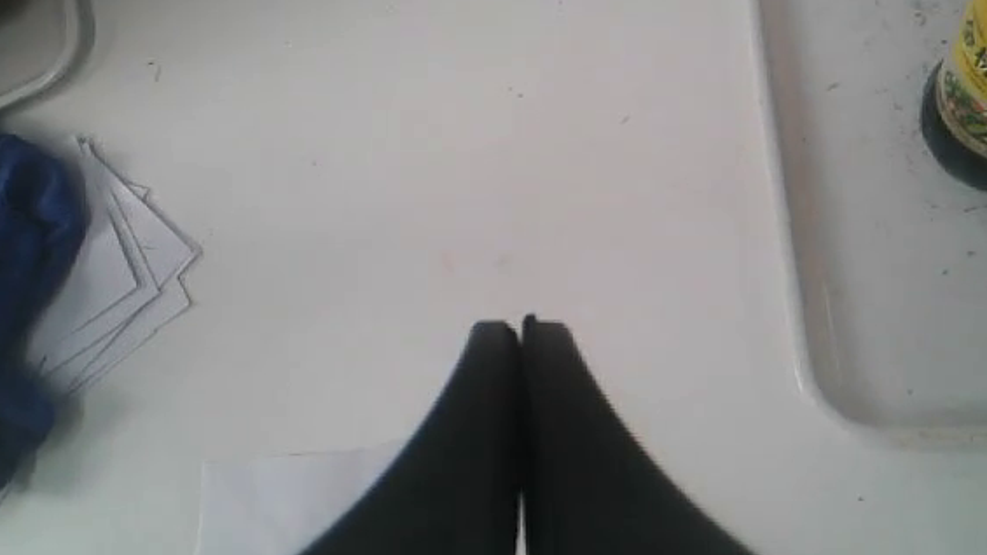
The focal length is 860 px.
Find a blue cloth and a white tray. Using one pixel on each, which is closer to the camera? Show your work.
Blue cloth: at (16, 201), depth ≈ 44.8 cm
White tray: at (933, 297), depth ≈ 34.4 cm
Depths: 34.4 < 44.8
Closer to the camera: white tray
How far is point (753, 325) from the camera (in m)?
0.356
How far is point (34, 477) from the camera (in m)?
0.404
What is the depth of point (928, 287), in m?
0.346
